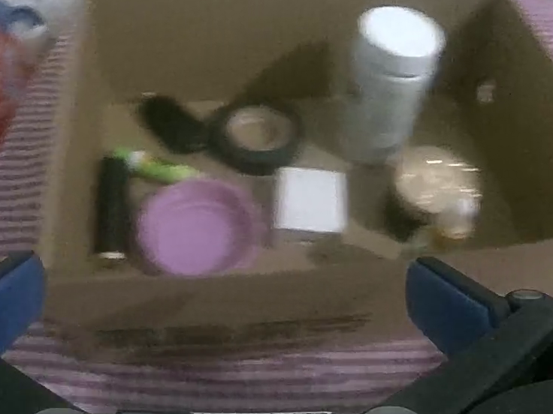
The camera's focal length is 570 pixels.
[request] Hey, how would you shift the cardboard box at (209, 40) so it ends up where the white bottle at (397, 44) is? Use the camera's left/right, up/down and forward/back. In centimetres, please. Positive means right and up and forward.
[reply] 11.1, -1.1, -6.7
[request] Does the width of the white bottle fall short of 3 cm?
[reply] no
